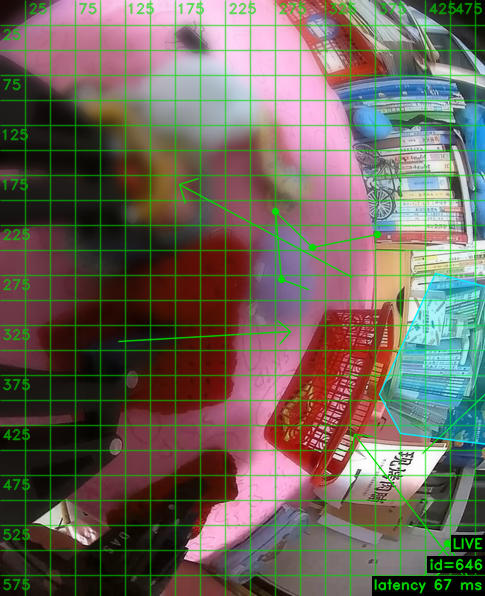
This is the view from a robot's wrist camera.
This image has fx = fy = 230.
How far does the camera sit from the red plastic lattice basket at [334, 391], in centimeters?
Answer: 19 cm
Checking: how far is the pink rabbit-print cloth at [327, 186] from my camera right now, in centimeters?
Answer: 25 cm
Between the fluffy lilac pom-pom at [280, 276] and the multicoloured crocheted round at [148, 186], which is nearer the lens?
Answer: The multicoloured crocheted round
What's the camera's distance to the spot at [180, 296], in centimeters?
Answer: 9 cm
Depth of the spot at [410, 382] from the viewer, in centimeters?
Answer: 46 cm
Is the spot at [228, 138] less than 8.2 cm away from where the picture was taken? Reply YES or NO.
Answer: NO
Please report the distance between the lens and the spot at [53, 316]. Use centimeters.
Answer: 9 cm
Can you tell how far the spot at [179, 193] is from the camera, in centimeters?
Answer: 10 cm
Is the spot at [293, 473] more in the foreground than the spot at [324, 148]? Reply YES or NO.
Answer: NO
